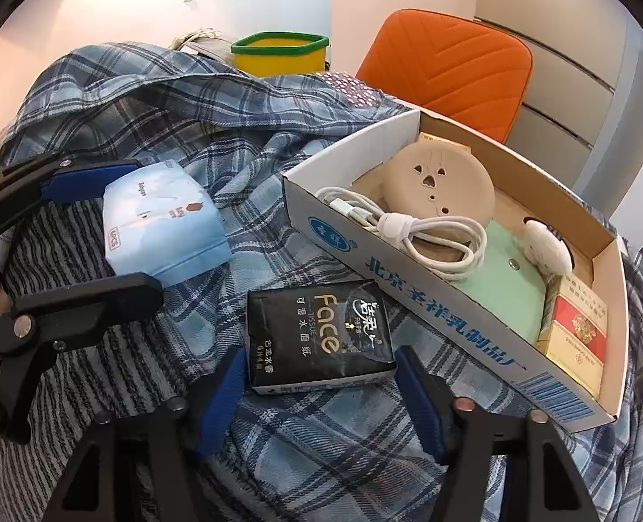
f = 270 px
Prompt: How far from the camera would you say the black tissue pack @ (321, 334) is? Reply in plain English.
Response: In camera coordinates, the black tissue pack @ (321, 334) has a depth of 115 millimetres.

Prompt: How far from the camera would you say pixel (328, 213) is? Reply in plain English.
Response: In camera coordinates, pixel (328, 213) has a depth of 141 millimetres.

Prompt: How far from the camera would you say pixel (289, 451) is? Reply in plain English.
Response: In camera coordinates, pixel (289, 451) has a depth of 96 millimetres.

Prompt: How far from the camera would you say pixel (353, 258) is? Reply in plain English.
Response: In camera coordinates, pixel (353, 258) has a depth of 151 millimetres.

